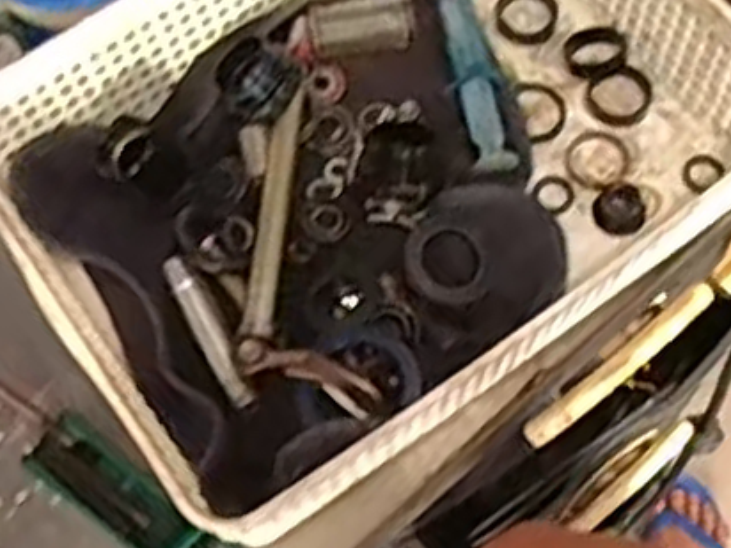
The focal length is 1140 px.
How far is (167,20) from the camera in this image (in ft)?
1.868

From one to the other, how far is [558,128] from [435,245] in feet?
0.333

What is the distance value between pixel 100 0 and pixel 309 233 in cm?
14.9

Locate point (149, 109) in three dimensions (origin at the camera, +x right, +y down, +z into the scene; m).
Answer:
(-0.111, -0.086, 0.598)

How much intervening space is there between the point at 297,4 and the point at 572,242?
7.52 inches

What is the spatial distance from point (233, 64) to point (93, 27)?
69 mm

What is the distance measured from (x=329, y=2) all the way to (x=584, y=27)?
0.142 metres

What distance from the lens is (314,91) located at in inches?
23.81

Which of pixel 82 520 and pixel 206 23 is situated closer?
pixel 82 520

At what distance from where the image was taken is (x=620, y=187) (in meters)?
0.568

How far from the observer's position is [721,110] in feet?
1.862

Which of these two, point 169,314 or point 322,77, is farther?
point 322,77

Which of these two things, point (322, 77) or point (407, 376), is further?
point (322, 77)

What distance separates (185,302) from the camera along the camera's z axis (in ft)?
1.811

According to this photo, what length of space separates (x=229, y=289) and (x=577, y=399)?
220 mm

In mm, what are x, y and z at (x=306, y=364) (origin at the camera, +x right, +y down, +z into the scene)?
(-27, 41, 518)

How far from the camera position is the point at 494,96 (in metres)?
0.581

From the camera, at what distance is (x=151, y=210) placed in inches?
22.38

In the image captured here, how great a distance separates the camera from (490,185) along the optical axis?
0.567 metres

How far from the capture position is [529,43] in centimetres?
61.5

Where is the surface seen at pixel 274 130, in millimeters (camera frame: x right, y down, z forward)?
(-46, -72, 577)
